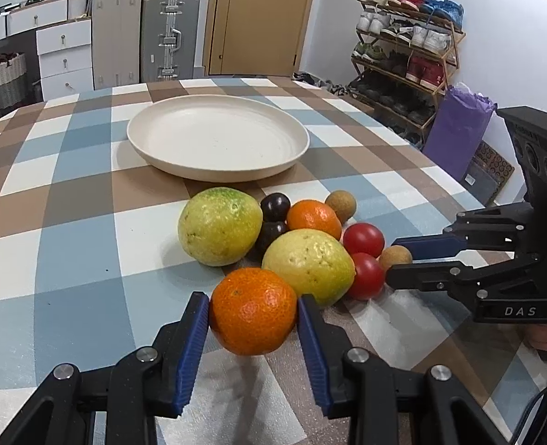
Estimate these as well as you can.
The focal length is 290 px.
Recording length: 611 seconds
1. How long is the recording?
The recording is 611 seconds long.
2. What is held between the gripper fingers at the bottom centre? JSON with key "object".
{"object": "orange round fruit"}
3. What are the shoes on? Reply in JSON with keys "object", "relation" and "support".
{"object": "shoes", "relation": "on", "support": "rack"}
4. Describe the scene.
Black robot grippers reach over a table covered with a checked blue, brown and white cloth. A cluster of round fruit in green, orange, red, brown and black lies in the middle, with an empty white dish behind it. Cabinets, a rack of shoes and a purple bag are in the background.
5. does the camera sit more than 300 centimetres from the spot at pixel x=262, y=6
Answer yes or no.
No.
